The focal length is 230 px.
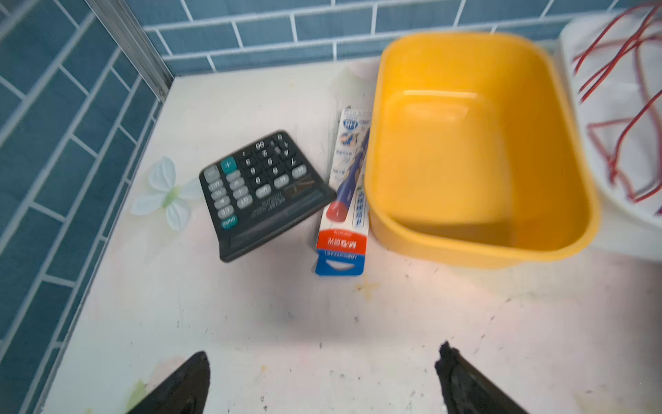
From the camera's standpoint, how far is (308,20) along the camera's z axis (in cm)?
35.7

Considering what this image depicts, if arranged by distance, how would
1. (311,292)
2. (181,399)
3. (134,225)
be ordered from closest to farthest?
(181,399) → (311,292) → (134,225)

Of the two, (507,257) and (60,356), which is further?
(60,356)

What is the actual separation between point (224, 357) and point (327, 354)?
0.299 feet

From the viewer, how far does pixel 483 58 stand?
26.7cm

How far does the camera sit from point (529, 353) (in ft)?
0.61

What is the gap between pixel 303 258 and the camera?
9.31 inches

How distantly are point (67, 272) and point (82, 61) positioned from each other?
254 millimetres

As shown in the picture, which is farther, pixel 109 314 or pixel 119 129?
pixel 119 129

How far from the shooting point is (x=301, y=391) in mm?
190

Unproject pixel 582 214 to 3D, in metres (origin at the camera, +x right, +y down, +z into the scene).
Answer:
(0.187, -0.009, 0.167)

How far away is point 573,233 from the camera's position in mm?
165

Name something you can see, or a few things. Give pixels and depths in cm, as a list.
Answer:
- black calculator (261,193): 24.3 cm
- boxed pen (349,215): 23.4 cm

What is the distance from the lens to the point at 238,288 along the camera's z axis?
9.06 inches

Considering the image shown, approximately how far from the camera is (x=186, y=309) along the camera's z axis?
0.746 ft

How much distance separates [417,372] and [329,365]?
7.1 centimetres

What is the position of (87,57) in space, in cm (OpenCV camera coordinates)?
(-31.4, -21.3, 31.2)

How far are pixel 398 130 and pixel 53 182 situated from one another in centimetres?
41.1
